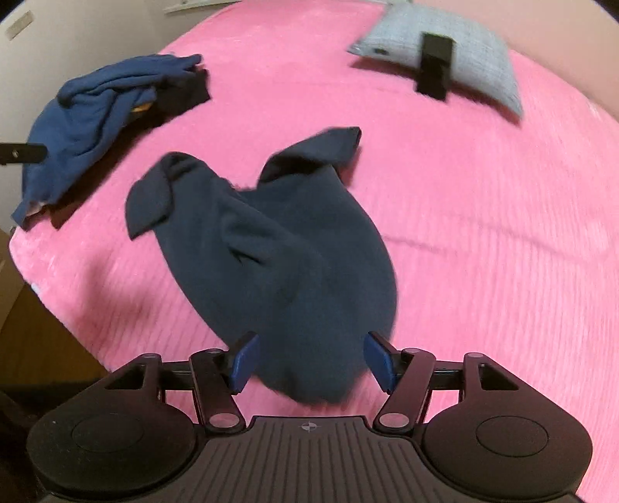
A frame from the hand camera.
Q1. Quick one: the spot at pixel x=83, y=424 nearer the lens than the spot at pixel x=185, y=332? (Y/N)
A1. Y

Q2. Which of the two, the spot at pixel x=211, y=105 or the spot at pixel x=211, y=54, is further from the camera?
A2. spot at pixel x=211, y=54

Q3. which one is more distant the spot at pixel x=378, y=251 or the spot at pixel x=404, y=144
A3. spot at pixel x=404, y=144

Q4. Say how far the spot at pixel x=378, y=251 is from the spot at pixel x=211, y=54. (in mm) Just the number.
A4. 690

